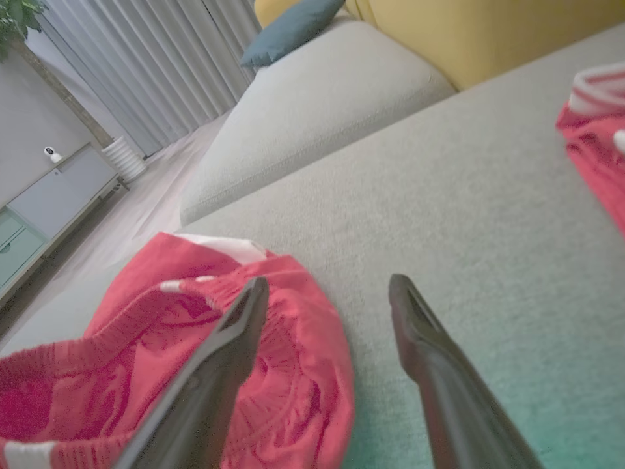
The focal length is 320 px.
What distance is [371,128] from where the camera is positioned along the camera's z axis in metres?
0.52

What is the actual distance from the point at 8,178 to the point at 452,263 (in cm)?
328.7

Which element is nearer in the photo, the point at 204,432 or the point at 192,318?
the point at 204,432

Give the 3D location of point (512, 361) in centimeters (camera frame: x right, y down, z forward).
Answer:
(7.6, 4.8, 11.4)

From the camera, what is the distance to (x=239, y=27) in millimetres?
3251

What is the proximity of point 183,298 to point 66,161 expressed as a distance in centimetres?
302.5

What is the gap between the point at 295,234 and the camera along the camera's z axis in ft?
0.82

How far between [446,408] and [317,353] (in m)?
0.07

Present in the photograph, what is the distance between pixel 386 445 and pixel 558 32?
502 mm

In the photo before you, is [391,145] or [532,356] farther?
[391,145]

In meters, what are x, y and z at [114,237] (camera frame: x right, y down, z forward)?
(-1.247, 0.021, 2.057)

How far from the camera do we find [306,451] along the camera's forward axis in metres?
0.11

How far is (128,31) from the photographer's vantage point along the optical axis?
3.27 meters

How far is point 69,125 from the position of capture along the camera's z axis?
3.10 meters

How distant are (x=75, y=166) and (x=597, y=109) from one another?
3.19 meters

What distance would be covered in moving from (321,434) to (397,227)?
0.413ft

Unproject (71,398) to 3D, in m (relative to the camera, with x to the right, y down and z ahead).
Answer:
(-0.129, 0.088, 0.166)

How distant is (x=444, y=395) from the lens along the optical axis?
64 mm

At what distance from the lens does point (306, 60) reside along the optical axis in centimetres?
106.2

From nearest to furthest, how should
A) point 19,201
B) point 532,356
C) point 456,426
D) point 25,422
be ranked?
1. point 456,426
2. point 532,356
3. point 25,422
4. point 19,201

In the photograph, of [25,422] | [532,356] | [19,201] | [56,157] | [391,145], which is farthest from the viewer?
[56,157]

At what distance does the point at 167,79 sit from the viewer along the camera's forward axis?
352.2 centimetres

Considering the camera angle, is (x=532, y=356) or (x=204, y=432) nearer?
(x=204, y=432)
